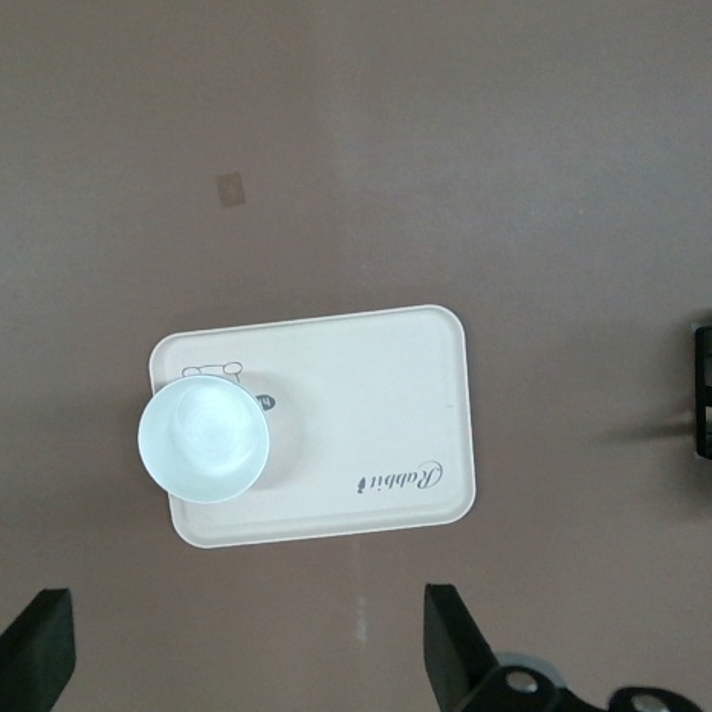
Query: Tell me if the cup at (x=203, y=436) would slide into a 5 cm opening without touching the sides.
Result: No
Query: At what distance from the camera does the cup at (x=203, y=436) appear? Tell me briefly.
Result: Looking through the camera, the cup at (x=203, y=436) is about 58 cm away.
